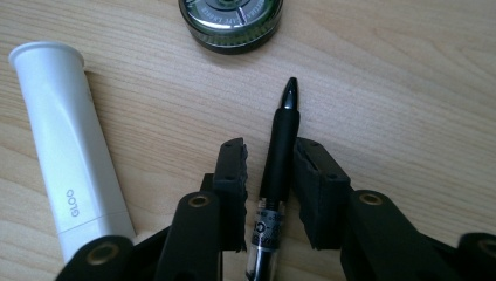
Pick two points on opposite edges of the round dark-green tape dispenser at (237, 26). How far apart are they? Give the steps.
Real span ≈ 4.2 cm
Edges: (188, 26), (277, 26)
Apparent span = 277 - 188 = 89 px
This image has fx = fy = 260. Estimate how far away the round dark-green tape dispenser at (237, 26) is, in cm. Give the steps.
Depth = focal length * real span / apparent span = 260 * 4.2 / 89 = 12.3 cm
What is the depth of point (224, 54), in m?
0.126
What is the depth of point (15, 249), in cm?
11.2
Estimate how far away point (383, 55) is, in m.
0.122
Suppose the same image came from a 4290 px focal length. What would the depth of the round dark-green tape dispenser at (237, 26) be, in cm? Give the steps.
Depth = focal length * real span / apparent span = 4290 * 4.2 / 89 = 202.4 cm
